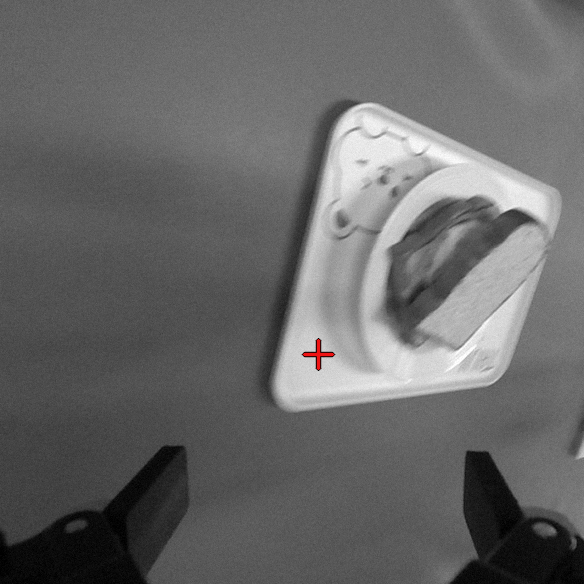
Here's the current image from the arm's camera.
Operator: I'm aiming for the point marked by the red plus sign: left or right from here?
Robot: left
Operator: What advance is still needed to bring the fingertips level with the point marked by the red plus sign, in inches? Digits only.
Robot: 10.4
